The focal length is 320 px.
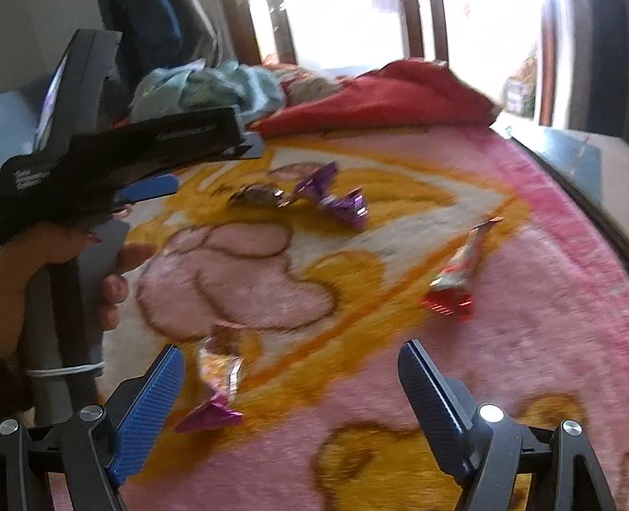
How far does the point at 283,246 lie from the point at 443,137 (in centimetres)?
30.8

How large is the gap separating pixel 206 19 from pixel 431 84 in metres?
0.956

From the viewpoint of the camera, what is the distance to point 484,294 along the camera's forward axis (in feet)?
0.660

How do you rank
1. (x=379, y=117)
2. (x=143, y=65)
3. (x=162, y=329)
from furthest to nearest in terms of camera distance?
1. (x=143, y=65)
2. (x=379, y=117)
3. (x=162, y=329)

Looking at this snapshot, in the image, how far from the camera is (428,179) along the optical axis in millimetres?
326

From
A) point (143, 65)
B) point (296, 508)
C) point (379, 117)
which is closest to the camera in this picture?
point (296, 508)

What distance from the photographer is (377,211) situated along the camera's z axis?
11.42 inches

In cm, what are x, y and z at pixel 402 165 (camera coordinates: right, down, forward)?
(10.4, -10.6, 35.6)

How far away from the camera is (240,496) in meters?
0.121

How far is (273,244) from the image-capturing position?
0.890 feet

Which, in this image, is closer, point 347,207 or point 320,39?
point 347,207

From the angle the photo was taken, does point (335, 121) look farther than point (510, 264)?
Yes

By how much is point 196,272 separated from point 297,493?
19.2 cm

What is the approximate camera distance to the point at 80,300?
0.127 metres

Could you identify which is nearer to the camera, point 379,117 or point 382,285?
point 382,285

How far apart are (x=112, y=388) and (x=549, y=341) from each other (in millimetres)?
296

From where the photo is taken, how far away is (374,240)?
259 mm

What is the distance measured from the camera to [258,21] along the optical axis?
1222 mm

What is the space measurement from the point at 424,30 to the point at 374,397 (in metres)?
1.674

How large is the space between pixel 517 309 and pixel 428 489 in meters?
0.133

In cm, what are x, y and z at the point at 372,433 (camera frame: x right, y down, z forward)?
(3.1, 9.0, 14.3)

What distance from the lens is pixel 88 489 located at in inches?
1.46

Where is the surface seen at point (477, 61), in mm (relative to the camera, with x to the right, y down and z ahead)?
(1316, -1532, 1936)
